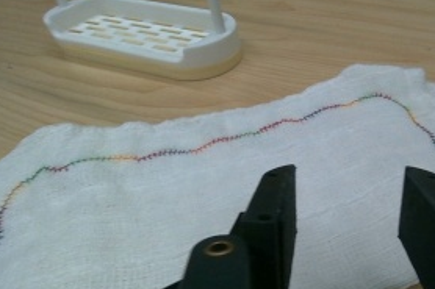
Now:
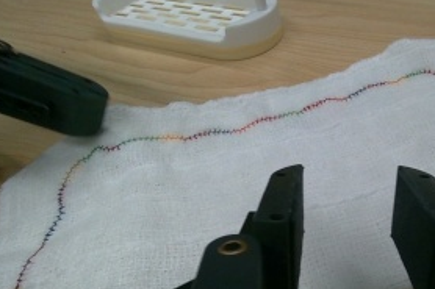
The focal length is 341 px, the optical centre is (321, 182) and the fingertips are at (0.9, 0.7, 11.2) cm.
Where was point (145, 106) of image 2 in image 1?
[97, 126]
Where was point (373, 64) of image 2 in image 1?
[328, 87]
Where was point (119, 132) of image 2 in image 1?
[68, 152]
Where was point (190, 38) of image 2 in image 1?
[147, 57]
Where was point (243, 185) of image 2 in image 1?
[197, 205]
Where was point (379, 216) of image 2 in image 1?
[331, 234]
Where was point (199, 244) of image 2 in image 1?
[151, 266]
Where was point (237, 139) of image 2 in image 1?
[193, 160]
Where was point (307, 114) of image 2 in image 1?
[263, 135]
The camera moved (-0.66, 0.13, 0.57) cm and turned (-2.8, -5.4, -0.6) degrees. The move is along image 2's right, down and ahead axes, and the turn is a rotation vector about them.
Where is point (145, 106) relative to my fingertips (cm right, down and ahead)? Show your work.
In image 1: (97, 126)
Lens distortion: small
Without the rotation = (97, 126) rotated by (2.8, 5.4, 0.6) degrees = (139, 110)
Disparity in x = 139 − 145 = -6 px, too small to triangulate
Depth by eye ≈ 22.0 cm
Right of the camera = (x − centre x) × depth ÷ focal length = (145 − 321) × 22.0 ÷ 341 = -11.4 cm
Down from the camera = (y − centre y) × depth ÷ focal length = (106 − 182) × 22.0 ÷ 341 = -4.9 cm
From the fingertips = (right, down, depth) − fingertips = (-11.4, -4.9, 22.0) − (0.9, 0.7, 11.2) = (-12.3, -5.6, 10.8) cm
Would the fingertips close on that exact spot? no
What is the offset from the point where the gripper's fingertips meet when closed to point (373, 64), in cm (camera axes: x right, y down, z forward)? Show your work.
In image 1: (328, 87)
Lens distortion: small
Without the rotation = (328, 87) rotated by (2.8, 5.4, 0.6) degrees = (362, 68)
Disparity in x = 362 − 373 = -11 px
Pixels from centre = 362 − 321 = 41 px
Depth = (focal length × move right − pixels from centre × move ahead) ÷ disparity = (341 × (-0.66) − 41 × 0.57) ÷ (-11) = (-225.06 − 23.37) ÷ (-11) = -248.43 ÷ (-11) = 22.6 cm
Right of the camera = (x − centre x) × depth ÷ focal length = (373 − 321) × 22.6 ÷ 341 = 3.4 cm
Down from the camera = (y − centre y) × depth ÷ focal length = (64 − 182) × 22.6 ÷ 341 = -7.8 cm
From the fingertips = (right, down, depth) − fingertips = (3.4, -7.8, 22.6) − (0.9, 0.7, 11.2) = (2.5, -8.5, 11.4) cm
Would the fingertips close on that exact spot? no
